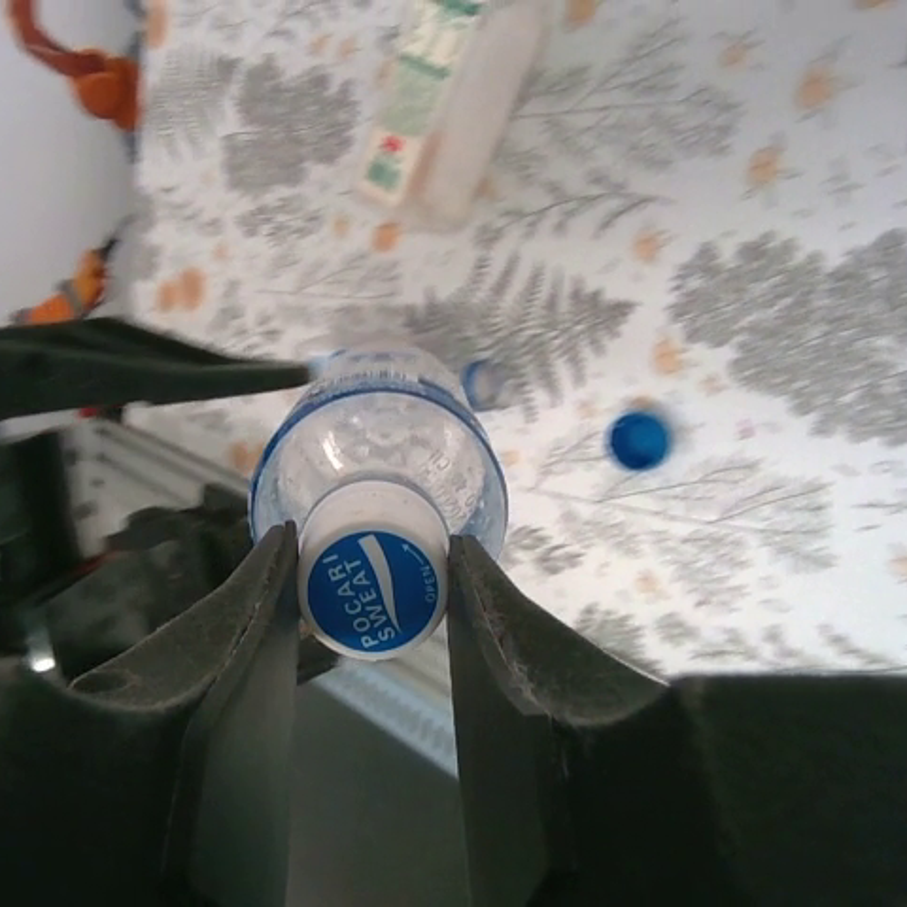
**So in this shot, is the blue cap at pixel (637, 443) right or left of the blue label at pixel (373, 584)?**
Right

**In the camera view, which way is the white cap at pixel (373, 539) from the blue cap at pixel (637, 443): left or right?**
Left

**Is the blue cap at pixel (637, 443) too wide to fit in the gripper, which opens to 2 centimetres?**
Yes

